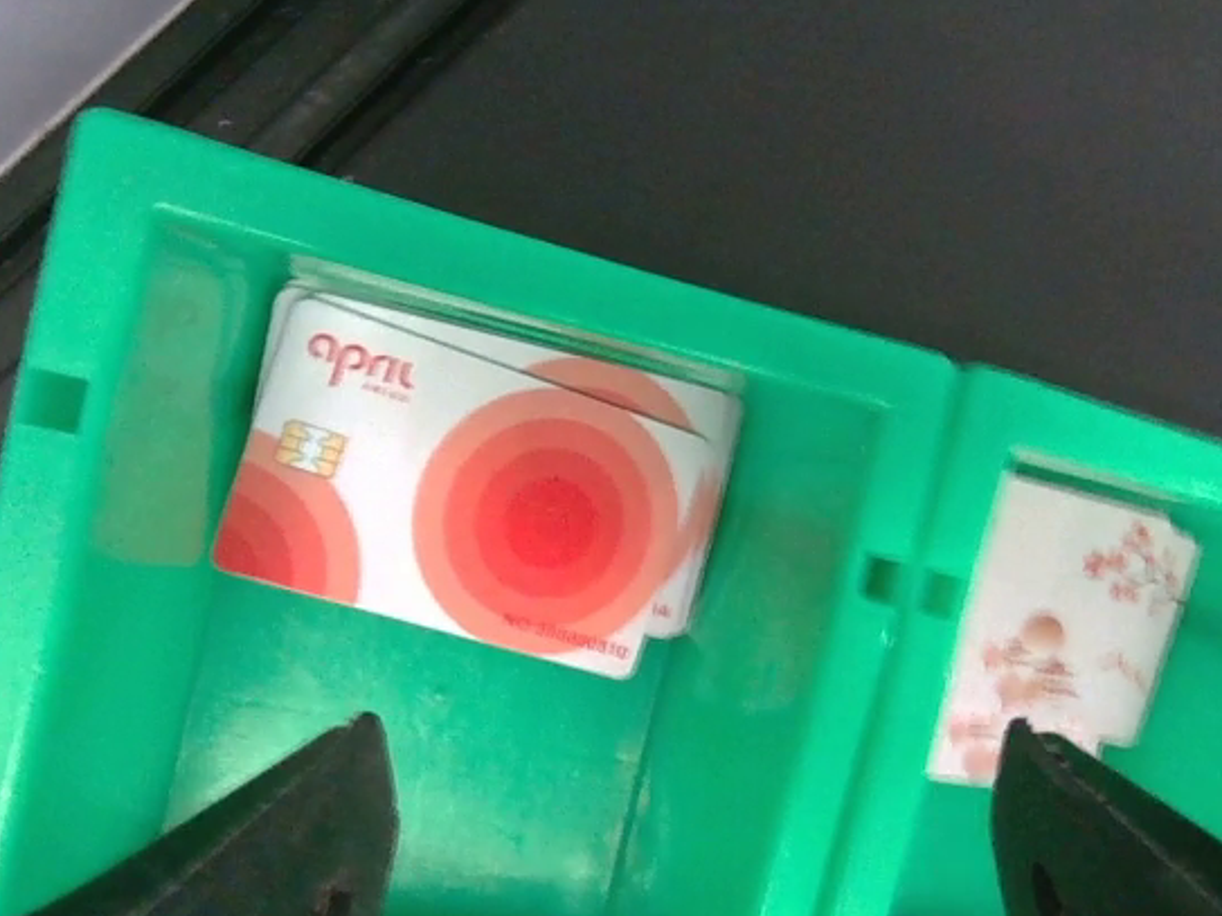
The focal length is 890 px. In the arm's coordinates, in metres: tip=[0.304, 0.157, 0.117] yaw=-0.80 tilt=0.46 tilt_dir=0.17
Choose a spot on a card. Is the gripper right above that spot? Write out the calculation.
Card: at (424, 485)
Where the gripper would land: (584, 608)
Gap right in the image ≈ -0.030 m
Gap up in the image ≈ 0.025 m
Image right, in the arm's axes = (cos(yaw), sin(yaw)) = (cos(-0.80), sin(-0.80)) = (0.697, -0.717)
Image up, in the arm's axes = (-sin(yaw), cos(yaw)) = (0.717, 0.697)
Move = gap right × image right + gap up × image up = -0.030 × (0.697, -0.717) + 0.025 × (0.717, 0.697) = (-0.003, 0.039) m
Goal = tip + move = (0.304, 0.157) + (-0.003, 0.039) = (0.301, 0.196) m
Distance to move = √((-0.003)² + 0.039²) = 0.039 m
Lined up (within 0.02 m)? 0.039 ≥ 0.02, so no
